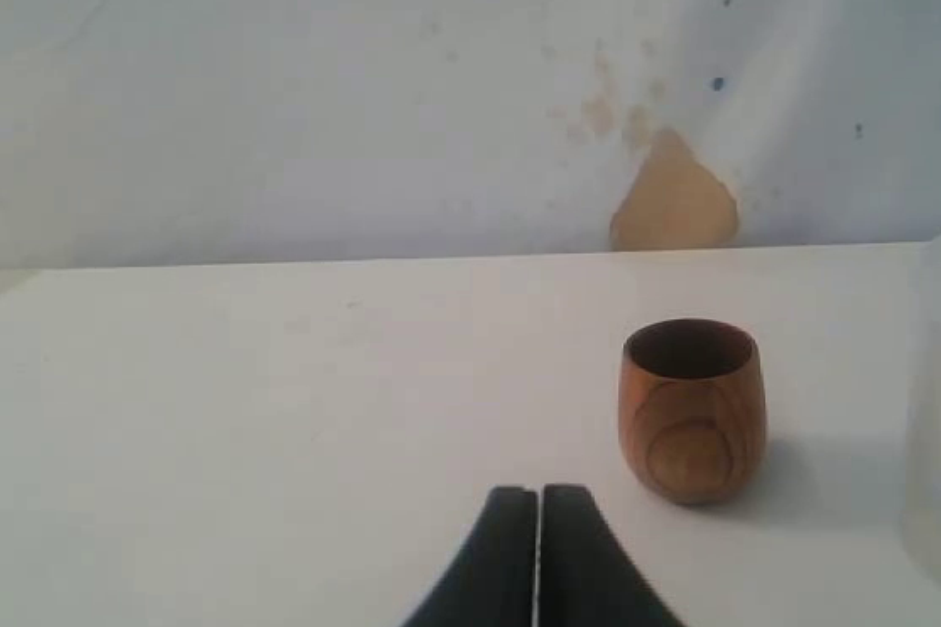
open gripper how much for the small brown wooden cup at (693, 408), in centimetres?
7.0
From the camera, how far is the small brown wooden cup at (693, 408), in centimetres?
38.8
